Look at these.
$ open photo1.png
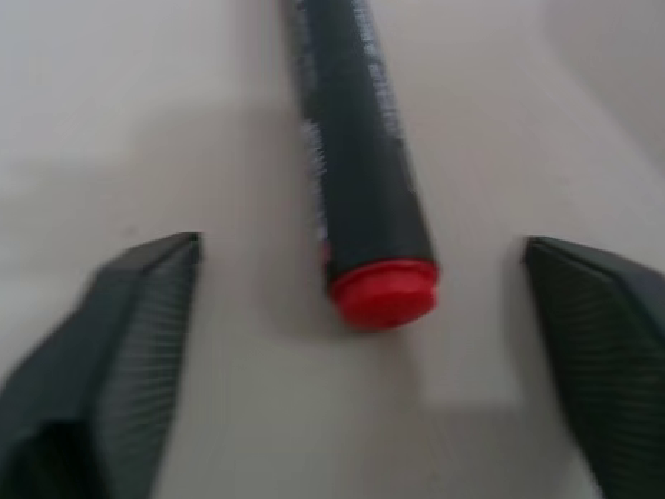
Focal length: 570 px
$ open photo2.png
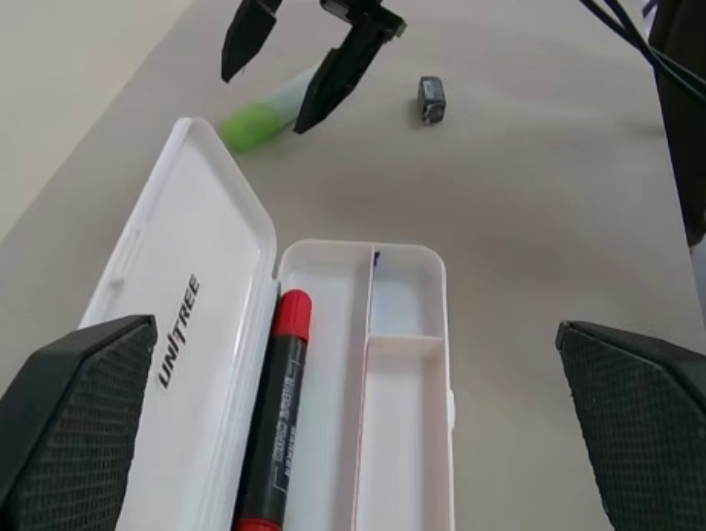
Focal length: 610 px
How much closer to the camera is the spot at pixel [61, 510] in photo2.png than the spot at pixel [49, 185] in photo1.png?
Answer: 5 centimetres
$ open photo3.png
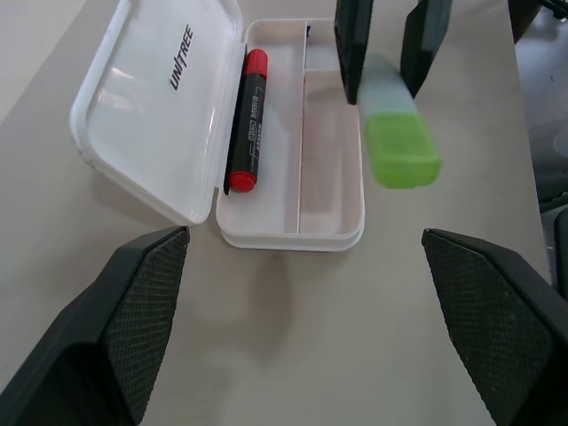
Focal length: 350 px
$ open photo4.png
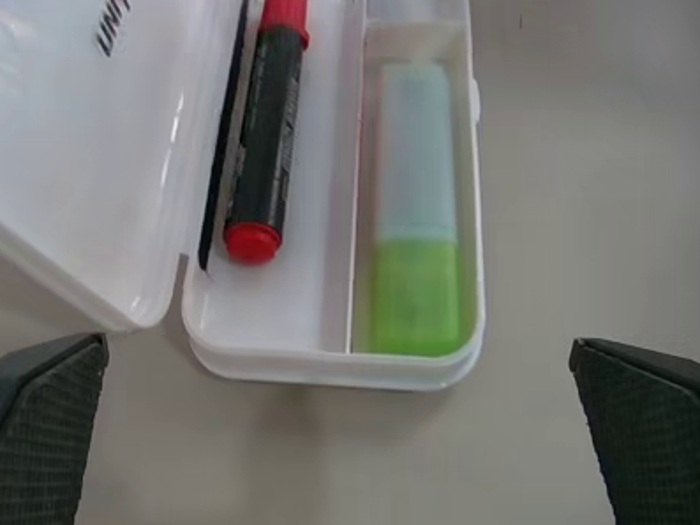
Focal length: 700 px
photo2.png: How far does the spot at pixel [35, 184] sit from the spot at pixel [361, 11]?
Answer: 23 centimetres
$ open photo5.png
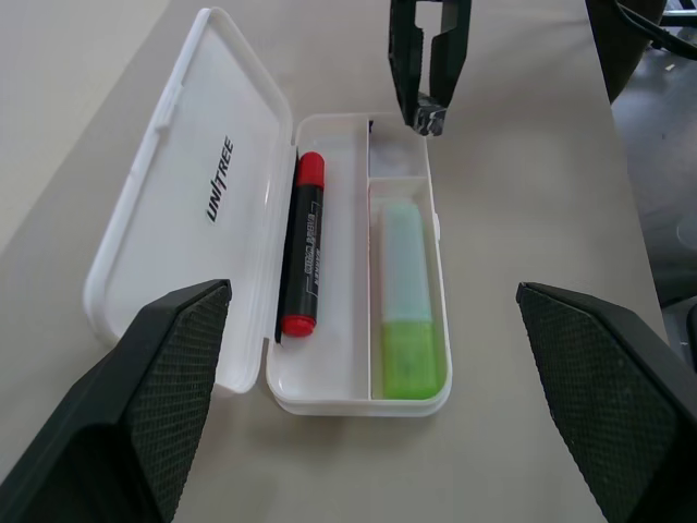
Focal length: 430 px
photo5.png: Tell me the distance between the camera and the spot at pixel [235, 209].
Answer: 21 centimetres
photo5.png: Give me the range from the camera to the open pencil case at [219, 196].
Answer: 20 centimetres
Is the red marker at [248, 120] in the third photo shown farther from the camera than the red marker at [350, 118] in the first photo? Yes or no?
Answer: yes
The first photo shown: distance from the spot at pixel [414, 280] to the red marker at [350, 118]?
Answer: 3 centimetres
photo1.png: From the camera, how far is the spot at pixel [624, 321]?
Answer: 7 centimetres
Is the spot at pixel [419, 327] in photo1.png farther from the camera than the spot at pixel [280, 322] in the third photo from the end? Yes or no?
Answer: no
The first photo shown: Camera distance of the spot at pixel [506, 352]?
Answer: 10 centimetres
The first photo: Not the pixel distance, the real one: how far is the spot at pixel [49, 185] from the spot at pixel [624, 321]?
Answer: 10 centimetres
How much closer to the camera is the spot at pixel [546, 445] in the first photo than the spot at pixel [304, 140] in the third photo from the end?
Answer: 16 centimetres
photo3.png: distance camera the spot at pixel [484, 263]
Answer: 7 centimetres
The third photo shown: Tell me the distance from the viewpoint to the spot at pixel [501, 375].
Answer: 7 centimetres
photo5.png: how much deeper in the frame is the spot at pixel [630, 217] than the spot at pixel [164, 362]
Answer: 20 centimetres
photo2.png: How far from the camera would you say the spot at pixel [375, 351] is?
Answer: 29 centimetres
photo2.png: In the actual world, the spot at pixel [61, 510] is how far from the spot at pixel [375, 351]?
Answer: 24 centimetres
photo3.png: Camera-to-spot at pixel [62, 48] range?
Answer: 36 centimetres
